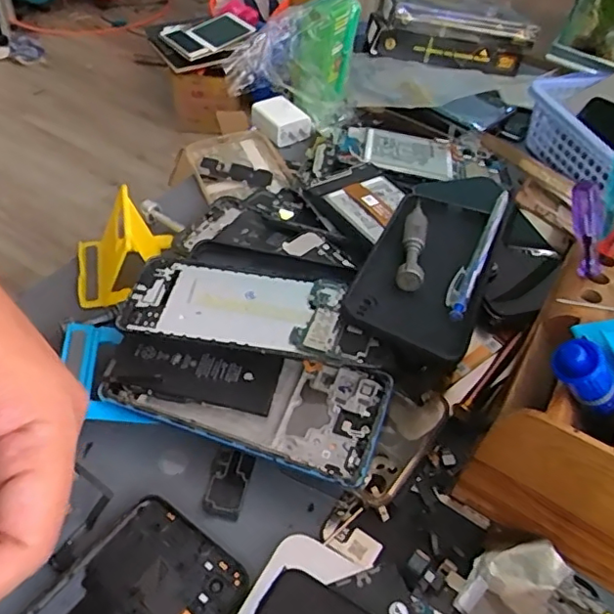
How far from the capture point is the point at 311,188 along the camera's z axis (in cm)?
47.0

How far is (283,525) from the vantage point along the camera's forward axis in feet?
1.038

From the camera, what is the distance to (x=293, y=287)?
0.378 m

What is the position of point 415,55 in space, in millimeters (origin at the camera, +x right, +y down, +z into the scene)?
(128, -298, 680)

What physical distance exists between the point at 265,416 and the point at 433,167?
0.296m

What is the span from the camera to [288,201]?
0.481 meters

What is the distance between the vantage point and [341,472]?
1.026 feet

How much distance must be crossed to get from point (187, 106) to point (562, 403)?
186.2 cm

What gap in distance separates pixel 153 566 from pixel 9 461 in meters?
0.127

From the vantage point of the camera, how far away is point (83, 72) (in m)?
2.191

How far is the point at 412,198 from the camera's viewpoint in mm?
452

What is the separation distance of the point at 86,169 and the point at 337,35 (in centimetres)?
140.6

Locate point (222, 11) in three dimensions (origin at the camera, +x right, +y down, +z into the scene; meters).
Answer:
(-0.289, -1.011, 1.964)

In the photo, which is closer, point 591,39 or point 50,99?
point 591,39

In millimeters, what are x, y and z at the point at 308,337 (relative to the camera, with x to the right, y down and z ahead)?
(1, 18, 341)

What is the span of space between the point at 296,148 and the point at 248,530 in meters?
0.390

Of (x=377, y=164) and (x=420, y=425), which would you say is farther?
(x=377, y=164)

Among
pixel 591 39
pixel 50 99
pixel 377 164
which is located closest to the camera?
pixel 377 164

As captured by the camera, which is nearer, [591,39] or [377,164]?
[377,164]

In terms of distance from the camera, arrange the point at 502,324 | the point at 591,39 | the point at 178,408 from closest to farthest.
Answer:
the point at 178,408 < the point at 502,324 < the point at 591,39

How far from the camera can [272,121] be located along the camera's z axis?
1.886ft

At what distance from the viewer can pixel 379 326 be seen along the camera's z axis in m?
0.339

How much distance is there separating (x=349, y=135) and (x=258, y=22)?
66.60 inches
